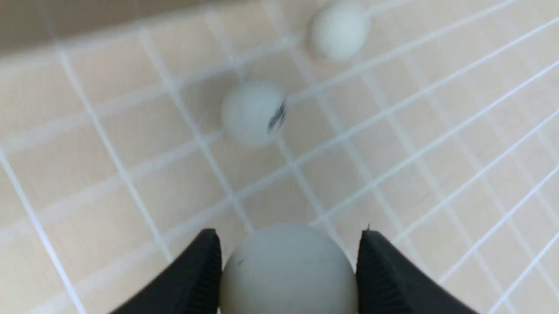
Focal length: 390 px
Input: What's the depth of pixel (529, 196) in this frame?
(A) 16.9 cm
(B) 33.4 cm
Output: B
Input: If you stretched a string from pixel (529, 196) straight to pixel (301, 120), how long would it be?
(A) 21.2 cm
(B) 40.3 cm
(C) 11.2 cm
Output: A
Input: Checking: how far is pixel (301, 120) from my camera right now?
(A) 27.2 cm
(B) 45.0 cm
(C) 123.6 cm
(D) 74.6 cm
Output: A
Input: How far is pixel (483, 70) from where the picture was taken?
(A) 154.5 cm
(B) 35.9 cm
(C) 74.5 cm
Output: B
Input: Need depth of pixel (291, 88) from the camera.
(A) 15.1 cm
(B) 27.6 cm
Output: B
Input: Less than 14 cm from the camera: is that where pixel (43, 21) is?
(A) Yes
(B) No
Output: B
